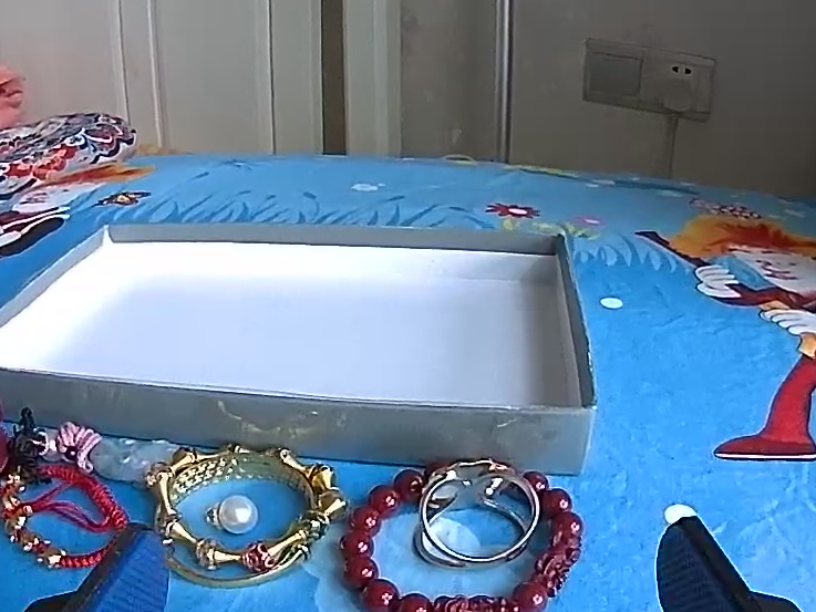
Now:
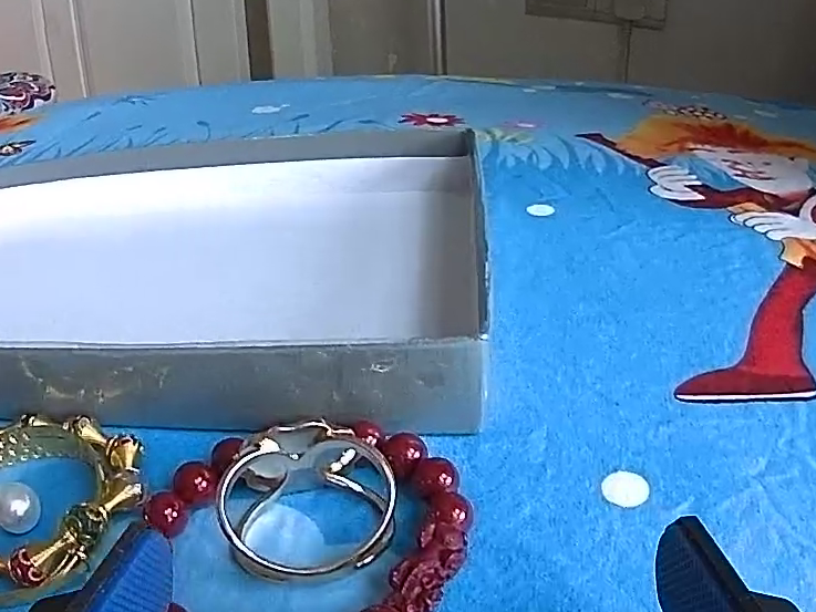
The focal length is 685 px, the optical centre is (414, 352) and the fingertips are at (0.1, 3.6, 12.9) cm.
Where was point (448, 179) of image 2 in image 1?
[540, 274]
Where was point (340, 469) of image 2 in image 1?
[492, 494]
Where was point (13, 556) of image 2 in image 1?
[251, 549]
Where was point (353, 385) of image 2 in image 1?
[492, 436]
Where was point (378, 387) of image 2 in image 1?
[507, 438]
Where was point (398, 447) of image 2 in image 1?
[530, 481]
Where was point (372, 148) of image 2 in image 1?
[477, 243]
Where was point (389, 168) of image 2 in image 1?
[490, 261]
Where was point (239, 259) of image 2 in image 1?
[372, 328]
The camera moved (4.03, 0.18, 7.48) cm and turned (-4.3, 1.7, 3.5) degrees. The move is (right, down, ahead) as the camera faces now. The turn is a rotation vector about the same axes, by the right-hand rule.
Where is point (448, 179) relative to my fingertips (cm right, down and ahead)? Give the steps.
In image 1: (540, 274)
Lens distortion: small
Corrected for the turn = (540, 274) rotated by (4.3, -1.7, -3.5) degrees = (514, 215)
Disparity in x = 514 - 448 = 66 px
Pixels from centre = 514 - 414 = 100 px
Depth = (focal length * move right - pixels from centre * move ahead) / disparity = (685 * 4.03 - 100 * 7.48) / 66 = (2760.55 - 748) / 66 = 2012.55 / 66 = 30.5 cm
Right of the camera: about 1.6 cm
Down from the camera: about -7.9 cm
From the fingertips = (right, down, depth) - fingertips = (1.6, -7.9, 30.5) - (0.1, 3.6, 12.9) = (1.5, -11.5, 17.6) cm
Would the fingertips close on that exact spot? no
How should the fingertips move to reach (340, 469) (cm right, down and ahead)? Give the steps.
In image 1: (492, 494)
Lens distortion: small
Corrected for the turn = (492, 494) rotated by (4.3, -1.7, -3.5) degrees = (477, 436)
Disparity in x = 477 - 340 = 137 px
Pixels from centre = 477 - 414 = 63 px
Depth = (focal length * move right - pixels from centre * move ahead) / disparity = (685 * 4.03 - 63 * 7.48) / 137 = (2760.55 - 471.24) / 137 = 2289.31 / 137 = 16.7 cm
Right of the camera = (x - centre x) * depth / focal length = (340 - 414) * 16.7 / 685 = -1.8 cm
Down from the camera = (y - centre y) * depth / focal length = (469 - 352) * 16.7 / 685 = 2.9 cm
From the fingertips = (right, down, depth) - fingertips = (-1.8, 2.9, 16.7) - (0.1, 3.6, 12.9) = (-1.9, -0.7, 3.8) cm
Would the fingertips close on that exact spot? no
